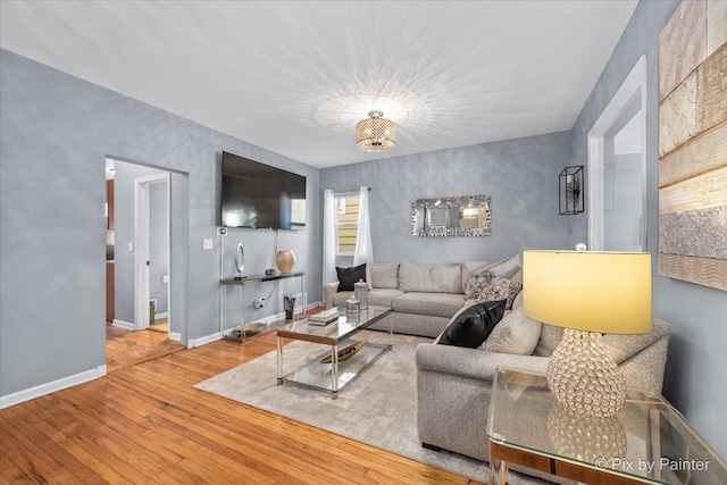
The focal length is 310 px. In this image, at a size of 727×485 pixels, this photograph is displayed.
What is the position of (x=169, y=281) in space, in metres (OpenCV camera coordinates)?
(-2.27, 0.45, 3.64)

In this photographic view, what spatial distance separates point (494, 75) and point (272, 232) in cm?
349

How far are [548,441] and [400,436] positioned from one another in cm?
106

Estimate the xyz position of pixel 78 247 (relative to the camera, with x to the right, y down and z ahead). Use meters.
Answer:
(-2.40, 0.04, 2.62)

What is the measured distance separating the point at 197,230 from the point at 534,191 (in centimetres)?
428

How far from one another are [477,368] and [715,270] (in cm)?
95

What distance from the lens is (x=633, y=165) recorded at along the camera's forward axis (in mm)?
2977

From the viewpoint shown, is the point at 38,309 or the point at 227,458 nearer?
the point at 227,458

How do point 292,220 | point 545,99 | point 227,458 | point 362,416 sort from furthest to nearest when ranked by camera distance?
point 292,220
point 545,99
point 362,416
point 227,458

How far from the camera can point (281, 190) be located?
469 centimetres

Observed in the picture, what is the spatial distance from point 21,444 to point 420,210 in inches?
178

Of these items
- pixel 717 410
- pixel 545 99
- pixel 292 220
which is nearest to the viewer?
pixel 717 410

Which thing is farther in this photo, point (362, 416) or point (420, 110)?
point (420, 110)

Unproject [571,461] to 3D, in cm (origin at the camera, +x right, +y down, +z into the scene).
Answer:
(62, 65, 92)

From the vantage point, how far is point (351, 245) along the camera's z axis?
5.56 metres

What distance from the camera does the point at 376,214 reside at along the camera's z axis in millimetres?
5207

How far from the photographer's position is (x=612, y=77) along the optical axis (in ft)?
7.41

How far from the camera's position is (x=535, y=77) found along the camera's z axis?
8.61 ft

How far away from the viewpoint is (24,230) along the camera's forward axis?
232 cm

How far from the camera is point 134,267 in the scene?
4.13 metres

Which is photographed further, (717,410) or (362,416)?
(362,416)

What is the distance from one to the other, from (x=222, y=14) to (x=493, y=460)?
264 cm

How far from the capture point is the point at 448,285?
4277mm
